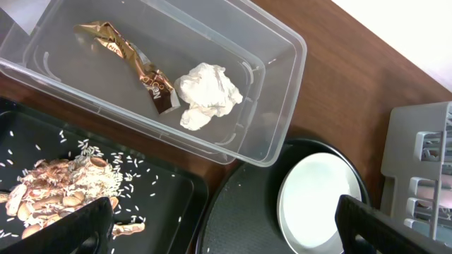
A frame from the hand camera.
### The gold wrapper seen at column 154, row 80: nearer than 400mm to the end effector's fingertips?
Yes

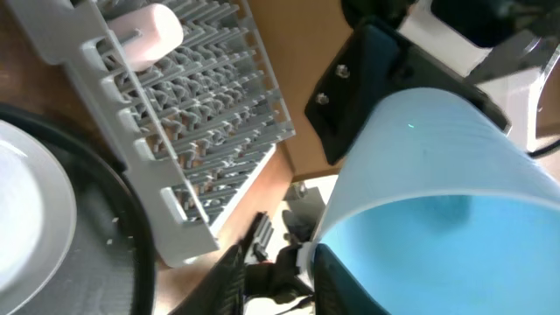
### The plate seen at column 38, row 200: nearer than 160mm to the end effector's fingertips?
No

